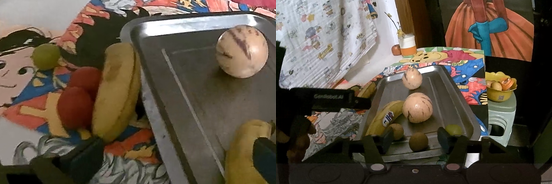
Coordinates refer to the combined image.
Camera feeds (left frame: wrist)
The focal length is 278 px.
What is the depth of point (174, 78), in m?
0.27
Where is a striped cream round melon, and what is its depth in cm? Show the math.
Location: (242, 51)
Endpoints: (215, 52), (268, 52)
Span in the image = 268 - 215 = 53 px
Real span ~ 5.1 cm
Distance from the camera = focal length * real span / span in the image = 278 * 5.1 / 53 = 26.8 cm
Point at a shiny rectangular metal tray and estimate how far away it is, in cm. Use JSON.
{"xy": [175, 84], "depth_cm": 26.4}
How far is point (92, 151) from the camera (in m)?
0.12
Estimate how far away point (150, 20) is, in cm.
31.8
